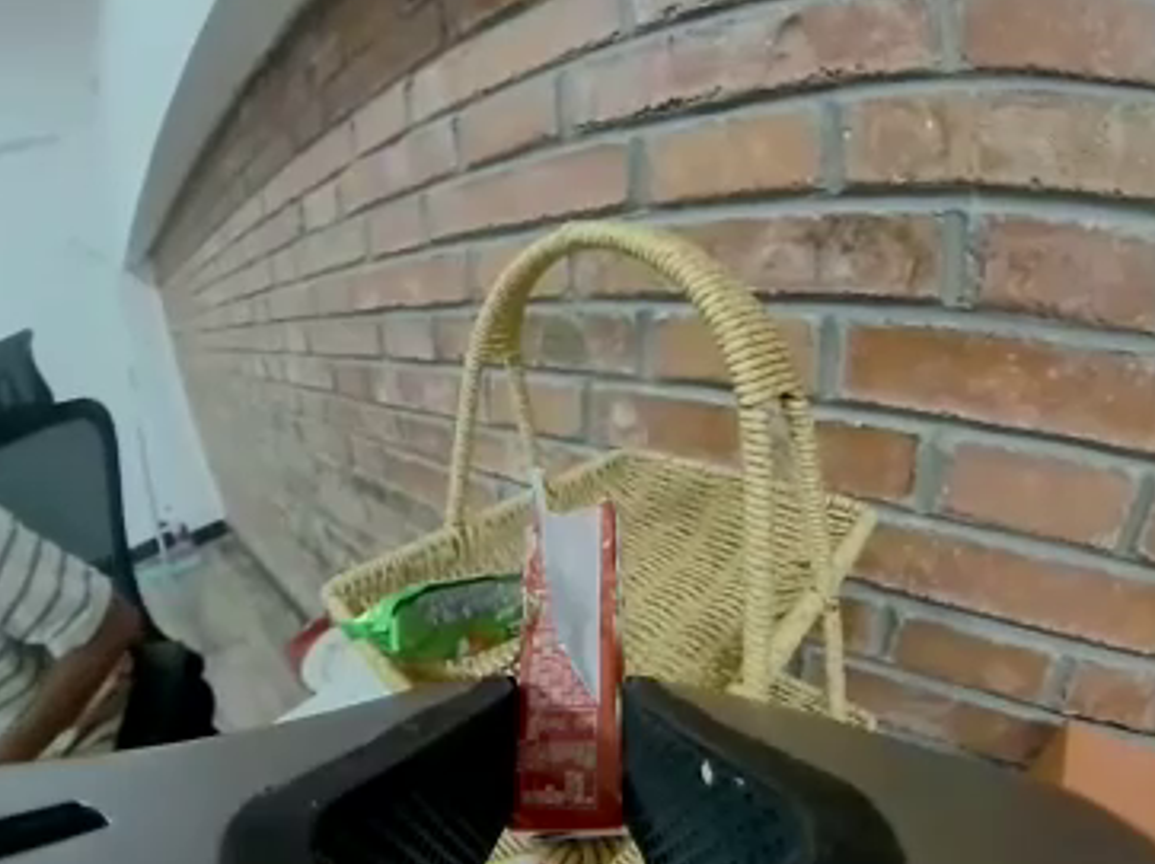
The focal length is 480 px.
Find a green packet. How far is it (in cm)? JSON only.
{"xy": [422, 626], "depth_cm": 14.6}
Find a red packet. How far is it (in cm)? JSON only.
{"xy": [569, 658], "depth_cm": 10.5}
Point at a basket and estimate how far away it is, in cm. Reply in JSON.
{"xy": [732, 562], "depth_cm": 22.9}
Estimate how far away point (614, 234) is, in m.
0.140
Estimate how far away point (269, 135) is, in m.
0.603
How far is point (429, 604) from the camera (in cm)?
15.2
